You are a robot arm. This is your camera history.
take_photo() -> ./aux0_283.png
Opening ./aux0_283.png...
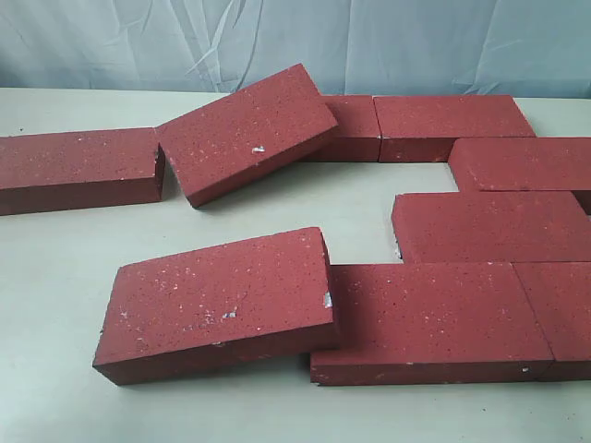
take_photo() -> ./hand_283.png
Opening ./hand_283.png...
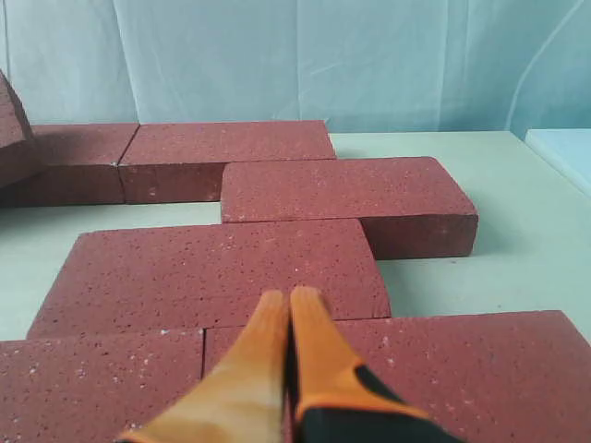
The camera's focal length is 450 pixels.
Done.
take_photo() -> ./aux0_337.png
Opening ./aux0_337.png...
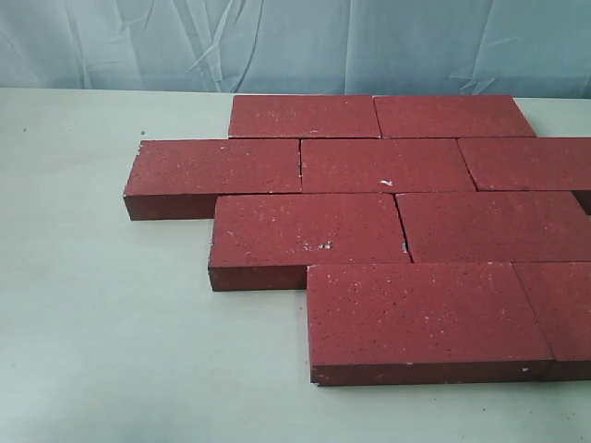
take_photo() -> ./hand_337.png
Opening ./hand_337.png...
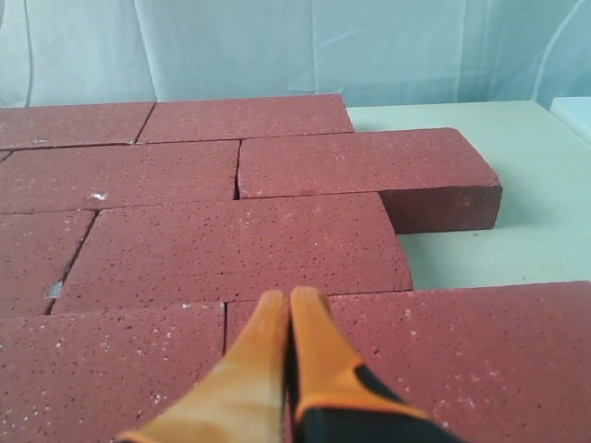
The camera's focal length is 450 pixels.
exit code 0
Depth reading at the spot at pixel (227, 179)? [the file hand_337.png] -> 16.5in
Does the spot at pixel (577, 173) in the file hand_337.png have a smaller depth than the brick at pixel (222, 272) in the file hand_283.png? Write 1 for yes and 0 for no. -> 0
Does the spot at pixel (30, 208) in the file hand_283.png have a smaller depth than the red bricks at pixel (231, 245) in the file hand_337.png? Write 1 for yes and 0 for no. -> 0
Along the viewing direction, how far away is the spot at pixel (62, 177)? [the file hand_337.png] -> 17.0in
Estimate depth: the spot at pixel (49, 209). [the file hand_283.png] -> 19.8in
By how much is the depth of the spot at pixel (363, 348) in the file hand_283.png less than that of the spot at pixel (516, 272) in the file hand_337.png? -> 3.9in
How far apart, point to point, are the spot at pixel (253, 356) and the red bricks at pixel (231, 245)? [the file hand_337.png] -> 10.2in
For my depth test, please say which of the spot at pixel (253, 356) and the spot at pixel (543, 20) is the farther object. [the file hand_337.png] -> the spot at pixel (543, 20)
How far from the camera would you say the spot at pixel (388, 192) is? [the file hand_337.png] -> 15.6in
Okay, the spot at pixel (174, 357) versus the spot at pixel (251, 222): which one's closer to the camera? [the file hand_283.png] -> the spot at pixel (174, 357)
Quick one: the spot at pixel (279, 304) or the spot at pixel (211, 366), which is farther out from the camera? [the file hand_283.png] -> the spot at pixel (211, 366)
